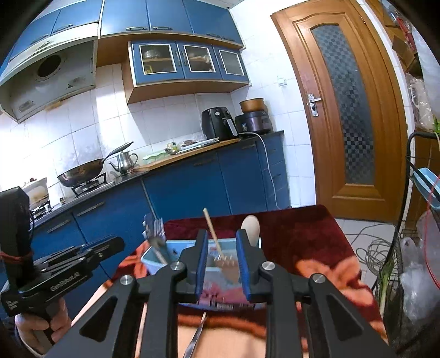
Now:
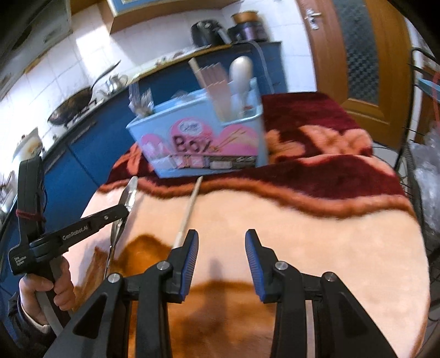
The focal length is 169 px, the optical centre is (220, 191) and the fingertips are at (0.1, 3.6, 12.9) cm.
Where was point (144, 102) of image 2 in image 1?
[157, 233]
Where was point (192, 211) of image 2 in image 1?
[199, 342]
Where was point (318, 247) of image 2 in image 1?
out of view
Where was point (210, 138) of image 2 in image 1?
[217, 292]
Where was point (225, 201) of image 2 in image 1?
[228, 338]
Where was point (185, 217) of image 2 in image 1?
[192, 347]
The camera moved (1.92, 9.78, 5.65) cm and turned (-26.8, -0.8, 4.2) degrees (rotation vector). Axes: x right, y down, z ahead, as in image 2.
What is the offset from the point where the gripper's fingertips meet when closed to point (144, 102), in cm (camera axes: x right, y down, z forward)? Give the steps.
Match in image 1: (157, 233)
Lens distortion: too large to triangulate
Depth by eye ≈ 23.8 cm
Right of the camera ≈ -12.9 cm
Down from the camera ≈ -15.0 cm
Offset = (right, down, depth) - fingertips = (-12.9, -15.0, 23.8) - (0.1, 3.6, 12.9) = (-13.0, -18.6, 10.9) cm
Between the fingers? no
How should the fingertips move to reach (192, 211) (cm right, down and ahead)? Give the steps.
Match in image 1: (199, 342)
Lens distortion: too large to triangulate
Depth by eye ≈ 19.9 cm
Right of the camera = (x - centre x) · depth / focal length = (192 - 220) · 19.9 / 169 = -3.3 cm
Down from the camera = (y - centre y) · depth / focal length = (211 - 191) · 19.9 / 169 = 2.4 cm
Offset = (right, down, depth) - fingertips = (-3.3, 2.4, 19.9) - (0.1, 3.6, 12.9) = (-3.4, -1.2, 7.0) cm
Between the fingers? no
